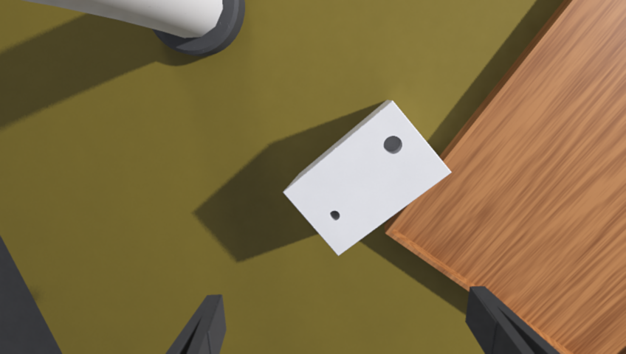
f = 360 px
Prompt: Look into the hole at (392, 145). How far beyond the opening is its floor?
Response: 0.015 m

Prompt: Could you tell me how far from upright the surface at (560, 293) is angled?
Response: 90 degrees

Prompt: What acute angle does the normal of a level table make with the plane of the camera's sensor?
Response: 75 degrees

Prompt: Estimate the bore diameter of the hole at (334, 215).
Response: 0.008 m

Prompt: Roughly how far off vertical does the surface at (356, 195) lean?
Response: 90 degrees

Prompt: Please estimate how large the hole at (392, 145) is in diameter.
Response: 0.014 m

